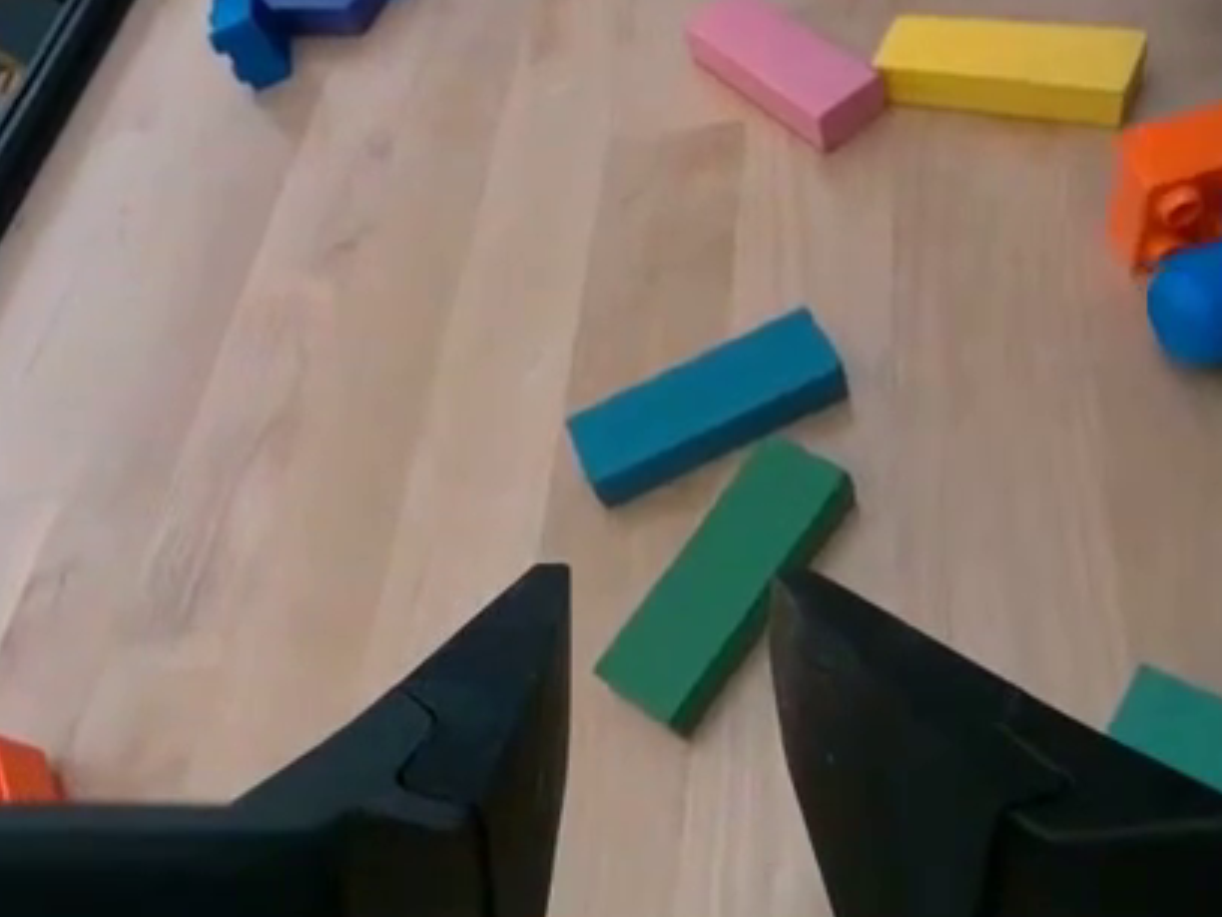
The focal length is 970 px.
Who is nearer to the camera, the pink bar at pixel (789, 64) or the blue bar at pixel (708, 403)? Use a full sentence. Of the pink bar at pixel (789, 64) and the blue bar at pixel (708, 403), the shallower in depth is the blue bar.
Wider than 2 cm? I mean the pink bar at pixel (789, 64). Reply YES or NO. YES
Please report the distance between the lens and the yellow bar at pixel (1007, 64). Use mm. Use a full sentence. Looking through the camera, the yellow bar at pixel (1007, 64) is about 279 mm away.
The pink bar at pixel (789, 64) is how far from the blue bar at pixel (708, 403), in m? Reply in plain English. Straight-line distance, the blue bar at pixel (708, 403) to the pink bar at pixel (789, 64): 0.127 m.
